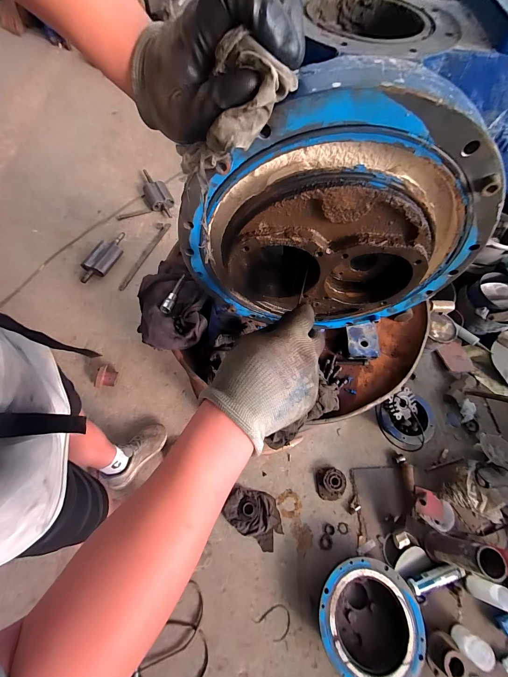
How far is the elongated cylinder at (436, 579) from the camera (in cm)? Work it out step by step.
Endpoints: (413, 590), (463, 569)
Physical size ≈ 22.7 cm
Size in the image = √((463 - 413)² + (590 - 569)²) = 54 px
Focal length ≈ 280 px
Distance from the camera = focal length · physical size / size in the image = 280 · 22.7 / 54 = 117.7 cm
